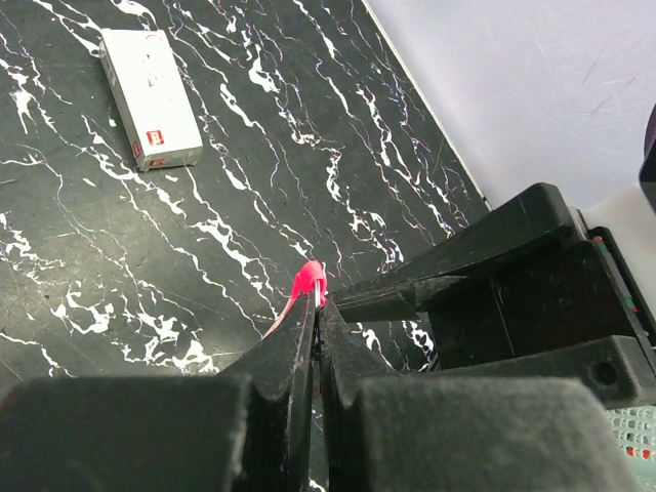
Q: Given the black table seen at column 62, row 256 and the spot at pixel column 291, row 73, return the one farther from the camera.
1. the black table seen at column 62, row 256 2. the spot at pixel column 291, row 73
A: 2. the spot at pixel column 291, row 73
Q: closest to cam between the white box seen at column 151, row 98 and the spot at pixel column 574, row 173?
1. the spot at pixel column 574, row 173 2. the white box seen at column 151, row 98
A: 2. the white box seen at column 151, row 98
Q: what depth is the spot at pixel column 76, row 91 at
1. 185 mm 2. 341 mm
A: 2. 341 mm
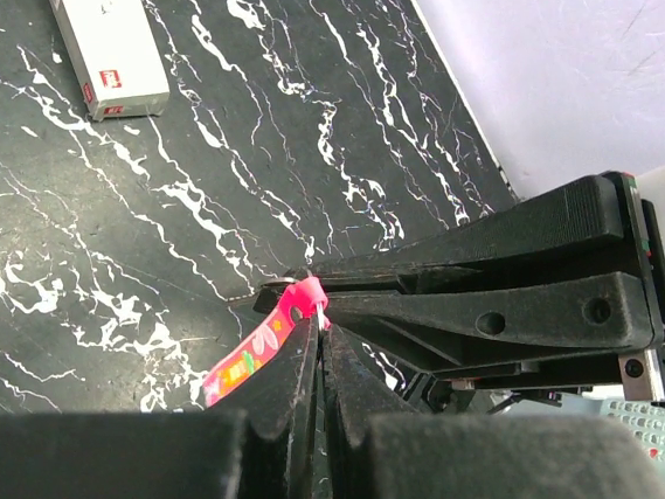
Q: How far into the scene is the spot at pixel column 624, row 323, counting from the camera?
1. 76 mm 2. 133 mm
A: 2. 133 mm
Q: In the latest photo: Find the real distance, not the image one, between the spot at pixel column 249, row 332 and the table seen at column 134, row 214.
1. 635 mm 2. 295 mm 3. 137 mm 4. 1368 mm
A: 3. 137 mm
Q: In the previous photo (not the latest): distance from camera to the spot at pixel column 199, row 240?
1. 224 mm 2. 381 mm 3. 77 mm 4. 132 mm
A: 2. 381 mm
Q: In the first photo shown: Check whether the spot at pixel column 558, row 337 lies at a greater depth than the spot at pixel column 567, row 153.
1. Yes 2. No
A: 2. No
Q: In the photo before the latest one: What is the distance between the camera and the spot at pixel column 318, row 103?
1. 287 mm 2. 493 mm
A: 2. 493 mm
